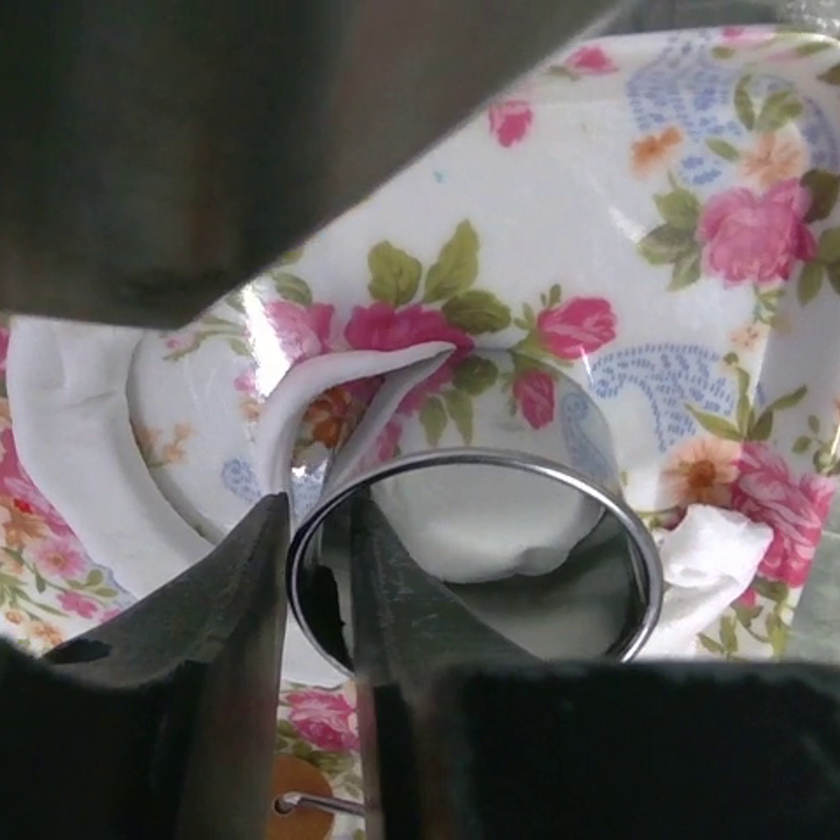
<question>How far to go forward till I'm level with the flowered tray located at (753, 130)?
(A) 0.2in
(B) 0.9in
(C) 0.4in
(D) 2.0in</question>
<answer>(B) 0.9in</answer>
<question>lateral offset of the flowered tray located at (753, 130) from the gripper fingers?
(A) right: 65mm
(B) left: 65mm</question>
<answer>(A) right: 65mm</answer>
